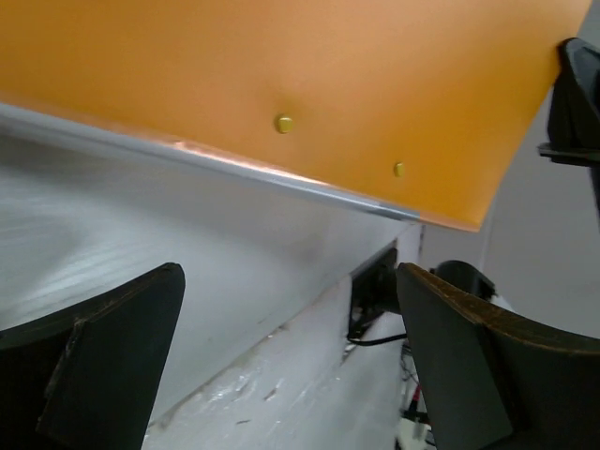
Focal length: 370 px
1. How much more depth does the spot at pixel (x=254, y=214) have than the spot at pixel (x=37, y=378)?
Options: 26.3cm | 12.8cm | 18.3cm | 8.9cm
18.3cm
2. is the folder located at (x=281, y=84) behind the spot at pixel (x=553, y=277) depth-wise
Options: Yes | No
No
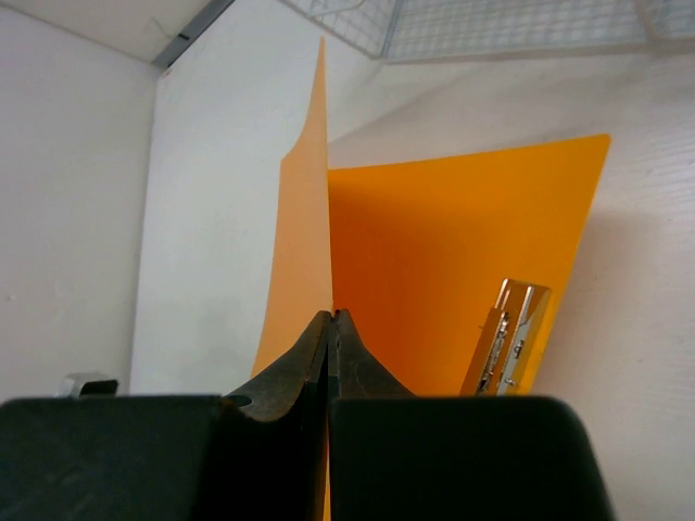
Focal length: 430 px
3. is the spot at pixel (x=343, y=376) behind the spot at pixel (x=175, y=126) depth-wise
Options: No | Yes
No
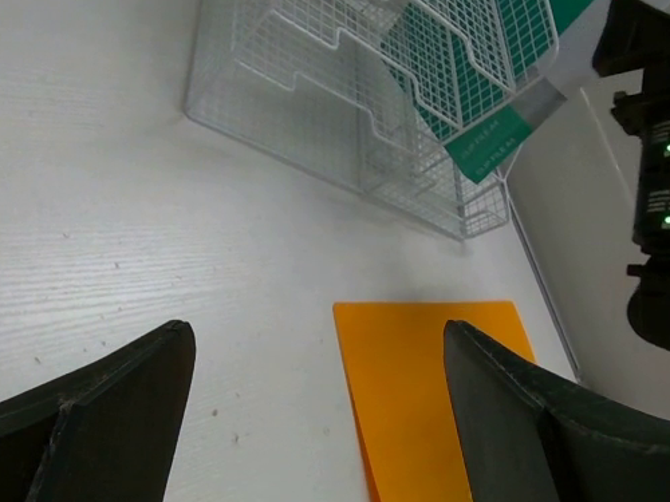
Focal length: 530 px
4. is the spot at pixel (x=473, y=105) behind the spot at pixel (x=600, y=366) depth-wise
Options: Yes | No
No
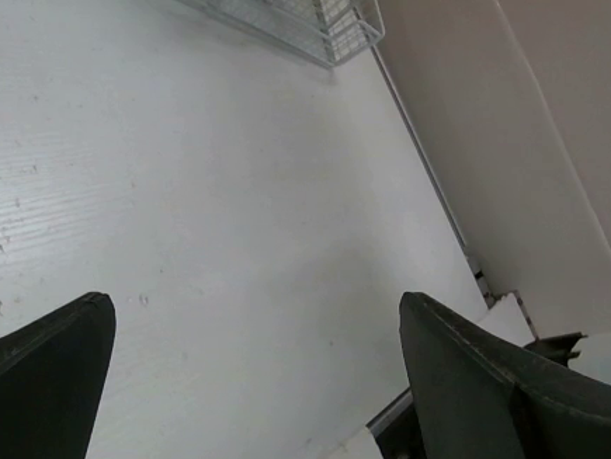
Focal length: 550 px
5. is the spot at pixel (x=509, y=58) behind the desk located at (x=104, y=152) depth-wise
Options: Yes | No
Yes
